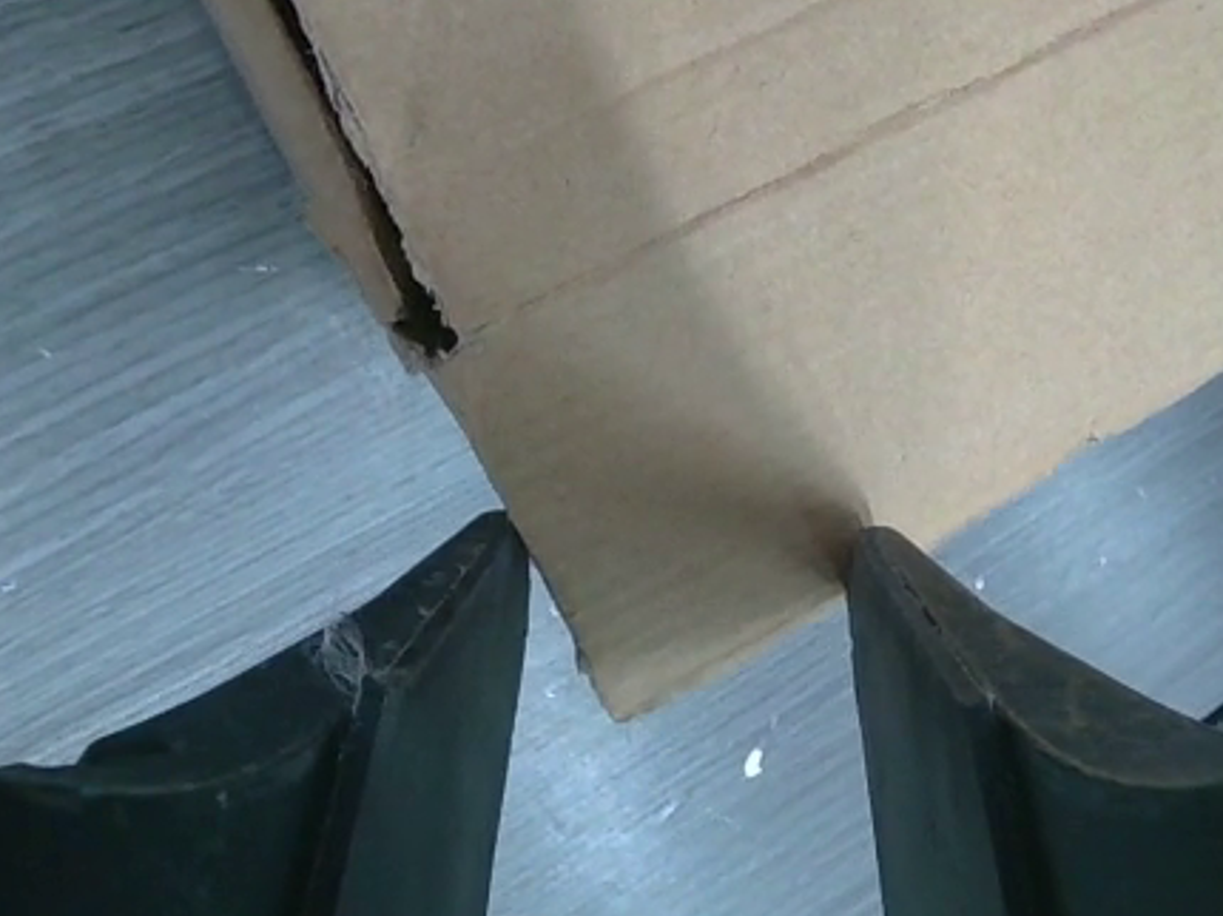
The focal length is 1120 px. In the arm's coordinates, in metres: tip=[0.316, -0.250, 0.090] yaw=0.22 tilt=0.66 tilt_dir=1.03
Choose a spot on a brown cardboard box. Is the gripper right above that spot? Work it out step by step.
Brown cardboard box: at (823, 112)
Spot straight below the gripper: (678, 526)
Offset right in the picture ≈ 0.013 m
Offset up in the picture ≈ 0.055 m
Picture right, in the arm's axes = (cos(yaw), sin(yaw)) = (cos(0.22), sin(0.22)) = (0.976, 0.218)
Picture up, in the arm's axes = (-sin(yaw), cos(yaw)) = (-0.218, 0.976)
Move = offset right × picture right + offset up × picture up = 0.013 × (0.976, 0.218) + 0.055 × (-0.218, 0.976) = (0.001, 0.057) m
New position = tip + move = (0.316, -0.250) + (0.001, 0.057) = (0.317, -0.193) m
Length of the move = √(0.001² + 0.057²) = 0.057 m
Lined up (within 0.02 m)? 0.057 ≥ 0.02, so no
